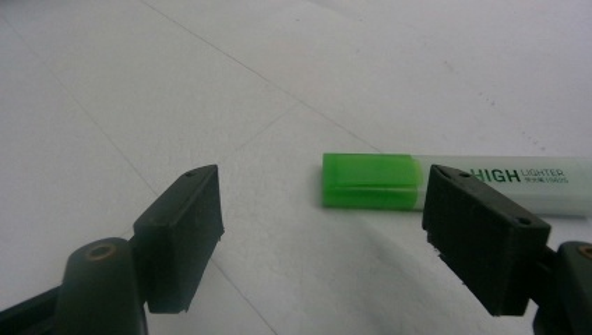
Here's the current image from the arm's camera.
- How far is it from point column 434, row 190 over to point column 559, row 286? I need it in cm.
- 3.6 cm
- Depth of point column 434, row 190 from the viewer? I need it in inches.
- 3.6 in
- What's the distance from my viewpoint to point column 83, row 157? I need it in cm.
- 16.2 cm
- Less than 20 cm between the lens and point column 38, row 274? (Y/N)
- Y
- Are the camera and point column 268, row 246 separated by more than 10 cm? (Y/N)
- Y
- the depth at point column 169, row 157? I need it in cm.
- 16.0 cm
